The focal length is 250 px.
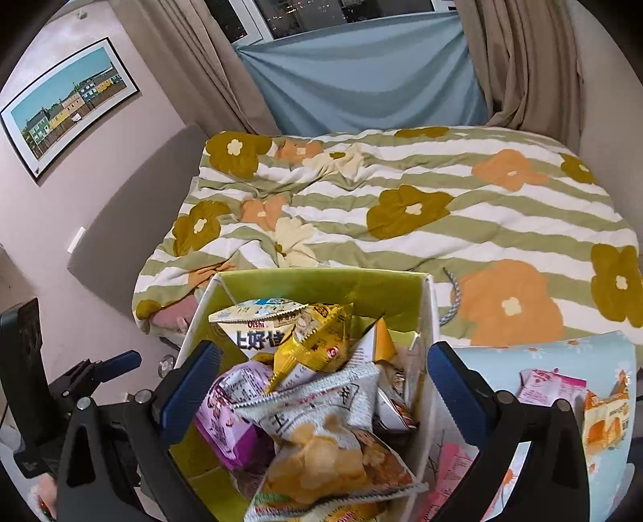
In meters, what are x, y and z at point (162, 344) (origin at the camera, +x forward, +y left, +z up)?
(1.104, 0.871, -0.387)

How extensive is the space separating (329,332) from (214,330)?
0.180 metres

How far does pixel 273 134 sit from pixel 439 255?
3.862 feet

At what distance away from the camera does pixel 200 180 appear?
1.025 metres

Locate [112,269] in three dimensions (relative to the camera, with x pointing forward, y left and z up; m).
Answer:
(0.817, 0.951, 0.018)

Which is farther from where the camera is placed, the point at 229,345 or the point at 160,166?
the point at 160,166

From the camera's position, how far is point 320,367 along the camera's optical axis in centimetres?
17.9

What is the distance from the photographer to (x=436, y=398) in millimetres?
144

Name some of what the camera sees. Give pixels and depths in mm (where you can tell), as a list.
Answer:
- light blue desk (534,357)
- pink packet (550,386)
- green box (322,283): 264 mm
- grey chip bag (322,434): 112 mm
- bed (442,193): 661 mm
- orange packet (603,426)

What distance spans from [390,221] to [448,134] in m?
0.534

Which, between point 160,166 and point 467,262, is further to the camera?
point 160,166

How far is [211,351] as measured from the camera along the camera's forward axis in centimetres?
9.9

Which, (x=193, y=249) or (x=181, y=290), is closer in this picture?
(x=181, y=290)

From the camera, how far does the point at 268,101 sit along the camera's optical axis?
1182 mm

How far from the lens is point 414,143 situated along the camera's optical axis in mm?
809

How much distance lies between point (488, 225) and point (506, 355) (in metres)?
0.425

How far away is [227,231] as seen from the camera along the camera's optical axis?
31.94 inches

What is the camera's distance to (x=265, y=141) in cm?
93.5
